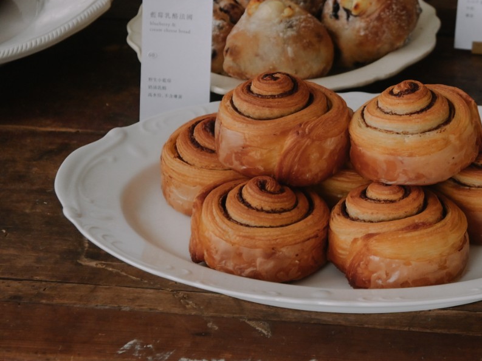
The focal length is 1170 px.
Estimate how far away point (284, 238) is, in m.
0.65
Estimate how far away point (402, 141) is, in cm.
66.1
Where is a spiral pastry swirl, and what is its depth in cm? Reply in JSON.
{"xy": [260, 230], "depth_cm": 65.1}
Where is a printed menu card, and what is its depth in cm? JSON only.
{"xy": [174, 51], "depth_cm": 83.1}
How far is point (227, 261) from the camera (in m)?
0.65
